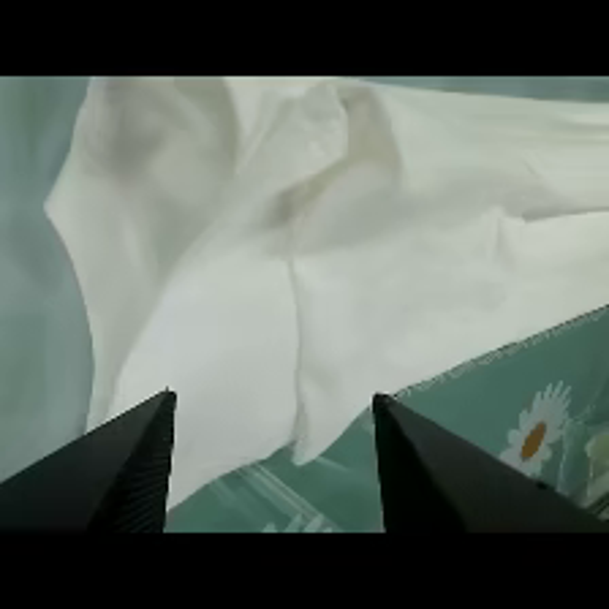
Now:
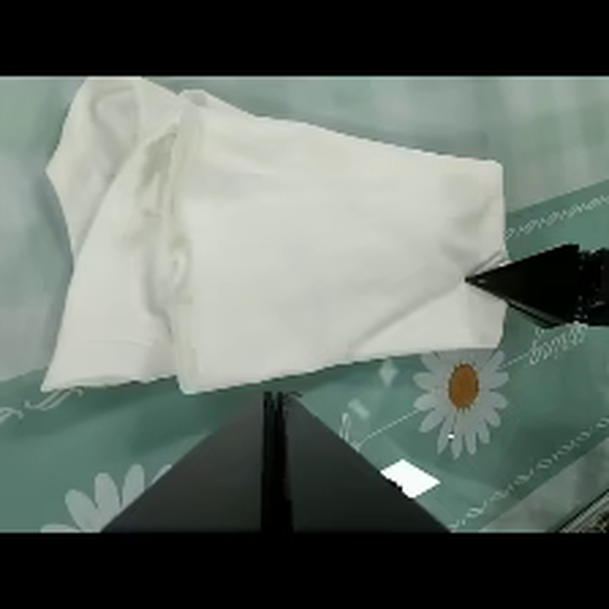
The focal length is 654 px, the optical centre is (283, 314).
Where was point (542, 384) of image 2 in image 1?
[579, 442]
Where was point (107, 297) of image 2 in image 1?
[333, 347]
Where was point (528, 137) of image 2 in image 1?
out of view
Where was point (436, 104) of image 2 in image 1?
out of view
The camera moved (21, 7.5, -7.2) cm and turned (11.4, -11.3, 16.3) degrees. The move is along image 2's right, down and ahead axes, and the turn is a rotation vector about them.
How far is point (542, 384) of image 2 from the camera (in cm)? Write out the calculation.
Match in image 1: (579, 442)
Lens distortion: small
Without the rotation = (579, 442) rotated by (-11.4, 11.3, -16.3) degrees = (823, 481)
Parallax in x = 823 - 542 = 281 px
Pixels from centre = 823 - 283 = 540 px
Depth = (focal length * move right - pixels from centre * move ahead) / parallax = (654 * 21 - 540 * (-7.2)) / 281 = (13734 - (-3888)) / 281 = 17622 / 281 = 62.7 cm
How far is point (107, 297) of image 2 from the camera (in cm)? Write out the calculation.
Match in image 1: (333, 347)
Lens distortion: small
Without the rotation = (333, 347) rotated by (-11.4, 11.3, -16.3) degrees = (496, 447)
Parallax in x = 496 - 107 = 389 px
Pixels from centre = 496 - 283 = 213 px
Depth = (focal length * move right - pixels from centre * move ahead) / parallax = (654 * 21 - 213 * (-7.2)) / 389 = (13734 - (-1533.6)) / 389 = 15267.6 / 389 = 39.2 cm
